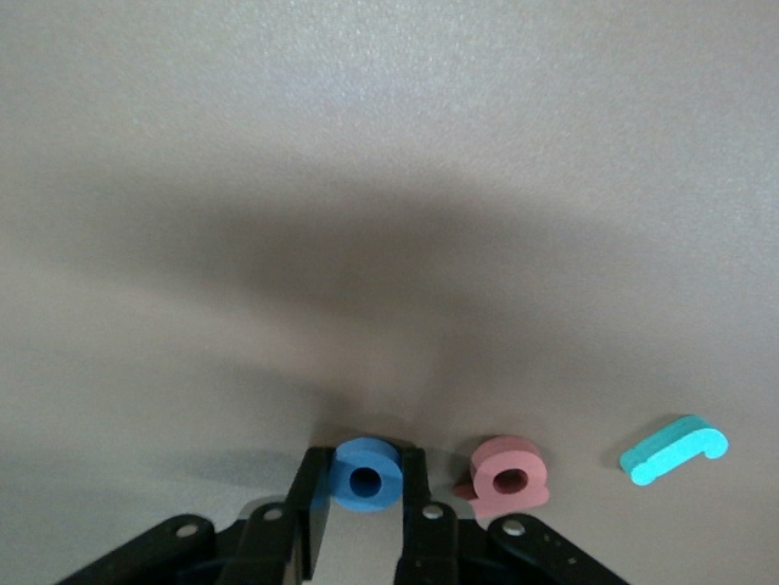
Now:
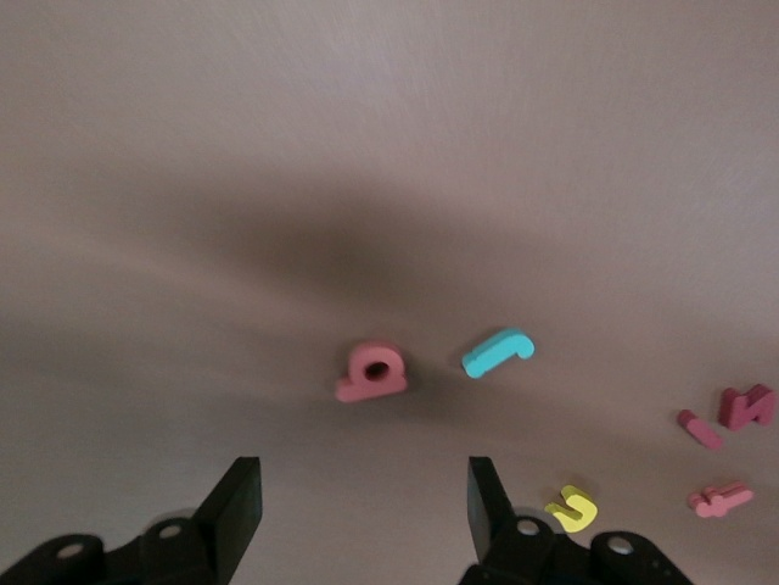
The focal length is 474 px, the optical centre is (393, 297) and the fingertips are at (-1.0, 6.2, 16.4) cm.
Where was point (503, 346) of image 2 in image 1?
[685, 444]
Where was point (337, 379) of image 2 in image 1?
[454, 489]
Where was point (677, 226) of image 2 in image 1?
out of view
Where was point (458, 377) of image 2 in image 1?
[619, 484]
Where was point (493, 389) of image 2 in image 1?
[669, 500]
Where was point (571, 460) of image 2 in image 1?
out of view
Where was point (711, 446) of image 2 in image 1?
out of view
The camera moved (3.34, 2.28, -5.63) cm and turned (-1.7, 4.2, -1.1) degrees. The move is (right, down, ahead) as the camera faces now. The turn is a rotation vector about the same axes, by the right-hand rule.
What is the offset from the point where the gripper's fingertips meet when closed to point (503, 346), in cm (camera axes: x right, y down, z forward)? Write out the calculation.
Same point in image 1: (685, 444)
Lens distortion: small
Without the rotation = (685, 444) rotated by (1.7, -4.2, 1.1) degrees = (634, 428)
Parallax in x = 634 - 503 = 131 px
Pixels from centre = 634 - 393 = 241 px
Depth = (focal length * move right - pixels from centre * move ahead) / parallax = (474 * 3.34 - 241 * (-5.63)) / 131 = (1583.16 - (-1356.83)) / 131 = 2939.99 / 131 = 22.4 cm
Right of the camera = (x - centre x) * depth / focal length = (503 - 393) * 22.4 / 474 = 5.2 cm
Down from the camera = (y - centre y) * depth / focal length = (346 - 297) * 22.4 / 474 = 2.3 cm
Offset = (right, down, depth) - fingertips = (5.2, 2.3, 22.4) - (-1.0, 6.2, 16.4) = (6.2, -3.9, 6.0) cm
Between the fingers? no
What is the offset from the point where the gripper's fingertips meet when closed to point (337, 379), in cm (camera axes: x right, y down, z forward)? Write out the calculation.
Same point in image 1: (454, 489)
Lens distortion: small
Without the rotation = (454, 489) rotated by (1.7, -4.2, 1.1) degrees = (415, 472)
Parallax in y = 472 - 379 = 93 px
Pixels from centre = 472 - 297 = 175 px
Depth = (focal length * move down - pixels from centre * move ahead) / parallax = (474 * 2.28 - 175 * (-5.63)) / 93 = (1080.72 - (-985.25)) / 93 = 2065.97 / 93 = 22.2 cm
Right of the camera = (x - centre x) * depth / focal length = (337 - 393) * 22.2 / 474 = -2.6 cm
Down from the camera = (y - centre y) * depth / focal length = (379 - 297) * 22.2 / 474 = 3.8 cm
Offset = (right, down, depth) - fingertips = (-2.6, 3.8, 22.2) - (-1.0, 6.2, 16.4) = (-1.6, -2.4, 5.8) cm
Between the fingers? no
